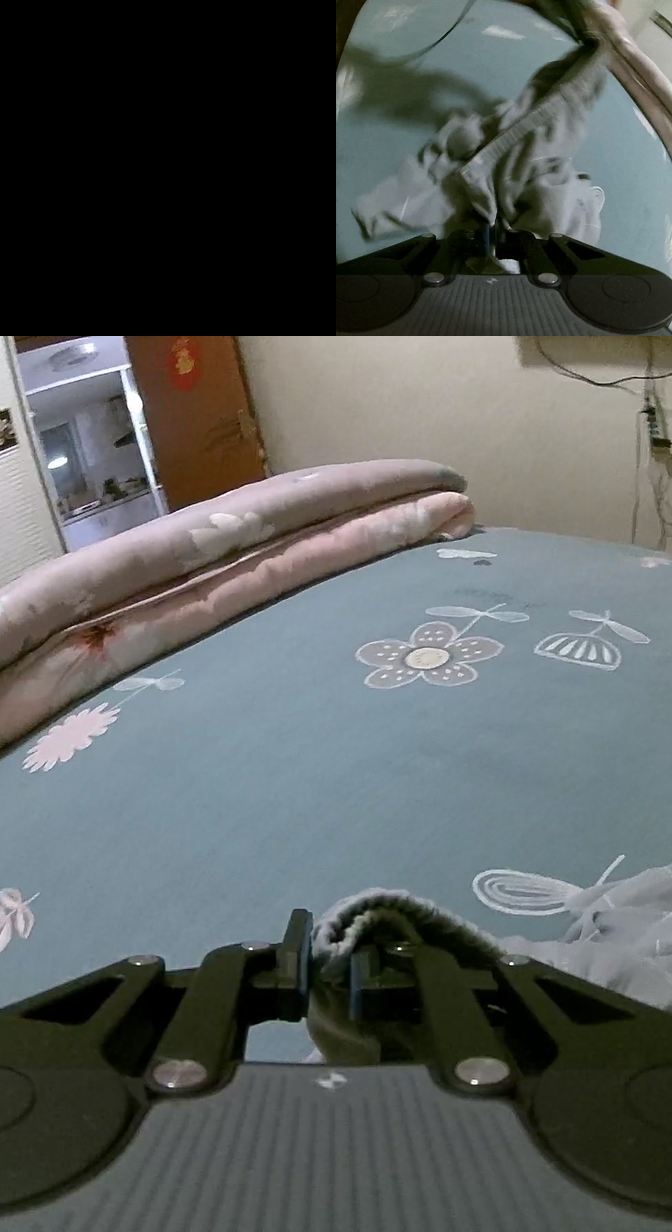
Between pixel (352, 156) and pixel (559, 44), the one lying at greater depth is pixel (559, 44).
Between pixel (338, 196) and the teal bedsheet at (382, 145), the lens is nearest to pixel (338, 196).
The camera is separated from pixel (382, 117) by 20.8 cm.
